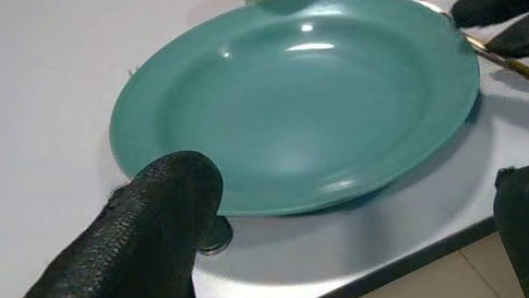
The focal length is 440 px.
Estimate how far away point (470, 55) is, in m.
0.28
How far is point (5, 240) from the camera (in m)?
0.27
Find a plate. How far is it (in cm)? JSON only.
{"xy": [291, 96], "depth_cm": 31.9}
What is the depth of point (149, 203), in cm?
7.2
